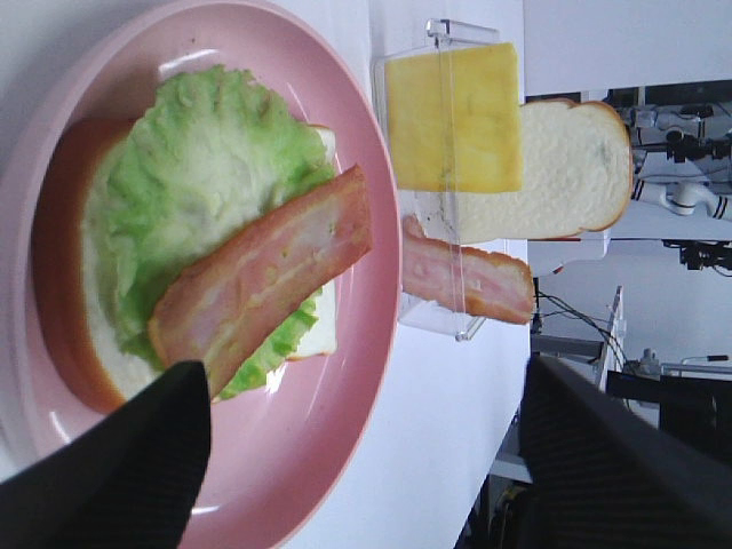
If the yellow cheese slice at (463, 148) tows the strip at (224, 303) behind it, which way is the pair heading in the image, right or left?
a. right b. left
a.
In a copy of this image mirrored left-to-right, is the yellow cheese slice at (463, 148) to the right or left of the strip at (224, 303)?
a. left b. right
a.
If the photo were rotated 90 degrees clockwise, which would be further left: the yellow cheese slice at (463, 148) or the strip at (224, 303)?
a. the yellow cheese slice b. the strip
b.
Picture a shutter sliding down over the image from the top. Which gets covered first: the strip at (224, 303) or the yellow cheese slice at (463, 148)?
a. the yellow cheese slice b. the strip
a.
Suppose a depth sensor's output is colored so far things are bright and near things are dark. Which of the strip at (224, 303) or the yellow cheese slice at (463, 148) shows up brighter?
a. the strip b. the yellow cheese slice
b.
